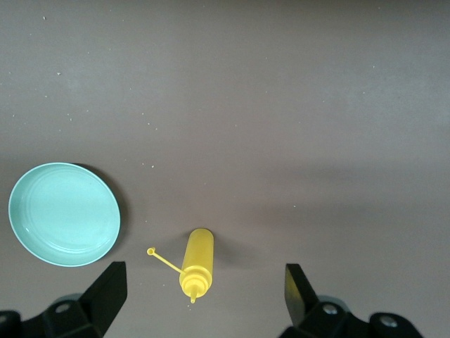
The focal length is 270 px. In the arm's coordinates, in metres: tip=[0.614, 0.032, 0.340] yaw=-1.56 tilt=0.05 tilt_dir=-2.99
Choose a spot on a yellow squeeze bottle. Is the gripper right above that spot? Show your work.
Yellow squeeze bottle: at (195, 272)
Going straight down, the gripper lands at: (217, 172)
Error right in the picture: about -0.031 m
Error up in the picture: about -0.120 m
Picture right, in the arm's axes = (cos(yaw), sin(yaw)) = (cos(-1.56), sin(-1.56)) = (0.011, -1.000)
Picture up, in the arm's axes = (-sin(yaw), cos(yaw)) = (1.000, 0.011)
Move = error right * picture right + error up * picture up = -0.031 * (0.011, -1.000) + (-0.120) * (1.000, 0.011) = (-0.120, 0.030) m
New position = tip + move = (0.614, 0.032) + (-0.120, 0.030) = (0.494, 0.062) m
Distance to move = sqrt((-0.120)^2 + 0.030^2) = 0.124 m
Lined up (within 0.02 m)? 0.124 >= 0.02, so no
